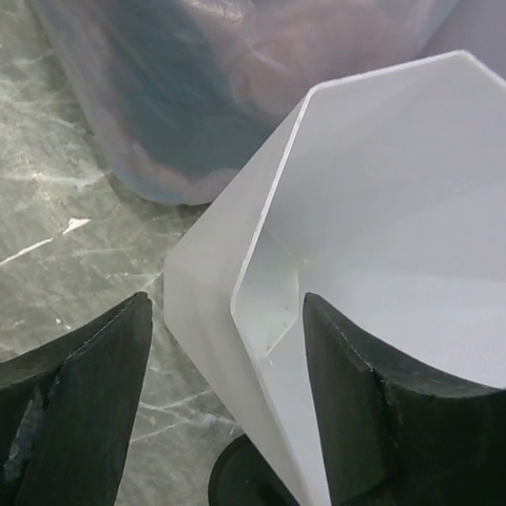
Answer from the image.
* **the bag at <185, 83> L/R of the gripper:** Left
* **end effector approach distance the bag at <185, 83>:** 7 inches
